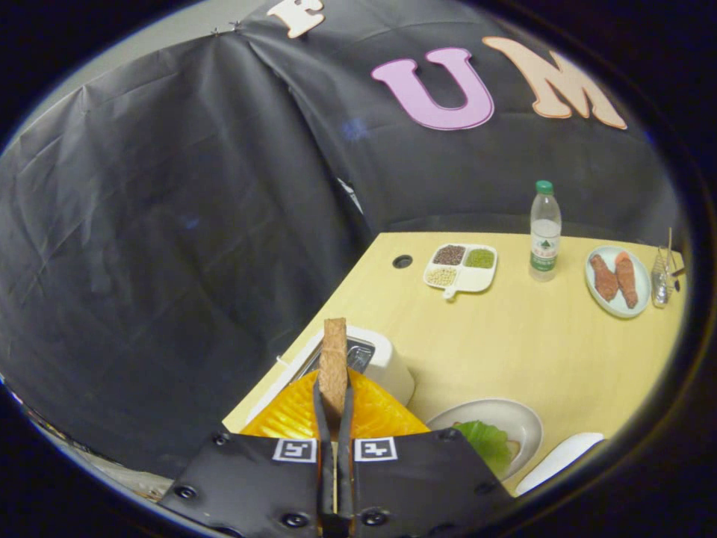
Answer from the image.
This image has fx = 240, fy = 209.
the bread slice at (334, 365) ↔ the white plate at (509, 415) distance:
30 centimeters
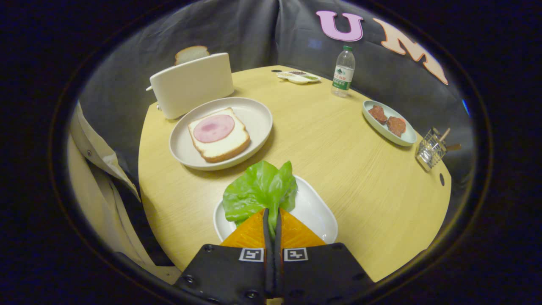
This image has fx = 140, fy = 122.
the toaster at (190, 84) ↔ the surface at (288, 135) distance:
29 centimeters
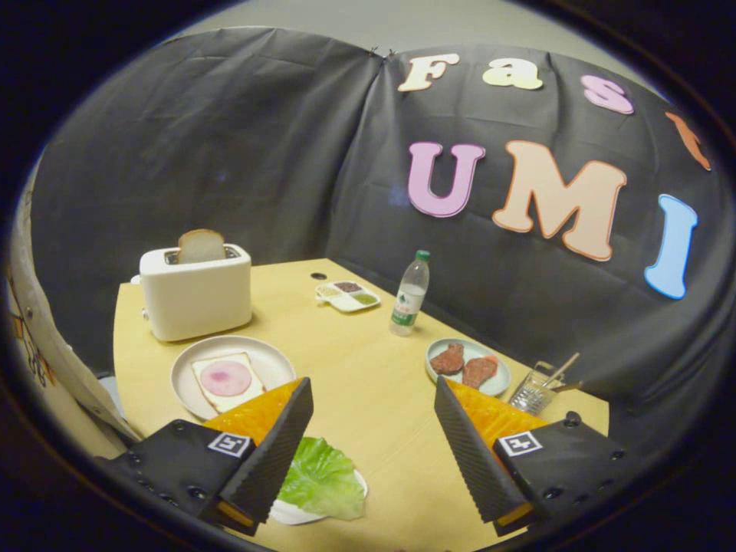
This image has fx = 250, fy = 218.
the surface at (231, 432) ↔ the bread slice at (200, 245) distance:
43 centimeters
